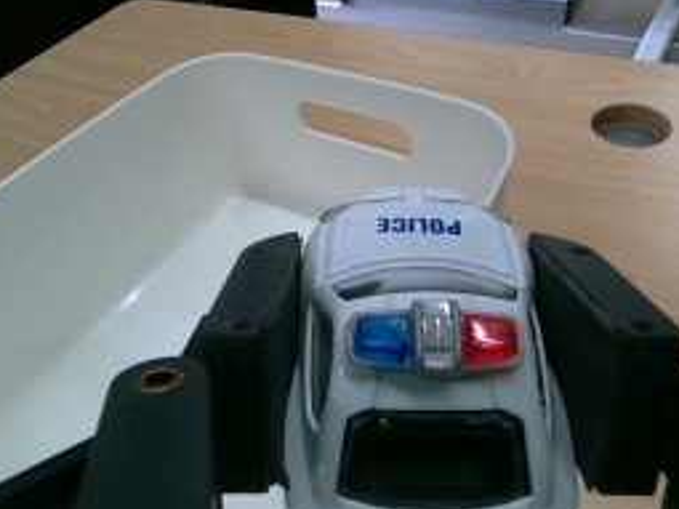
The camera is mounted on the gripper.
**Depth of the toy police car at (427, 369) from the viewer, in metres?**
0.075 metres.

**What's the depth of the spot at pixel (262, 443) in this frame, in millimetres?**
75 millimetres.

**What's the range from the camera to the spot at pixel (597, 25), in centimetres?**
163.6 centimetres.

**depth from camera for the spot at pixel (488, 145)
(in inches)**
9.8 inches.

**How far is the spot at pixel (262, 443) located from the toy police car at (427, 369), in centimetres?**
2.3 centimetres.

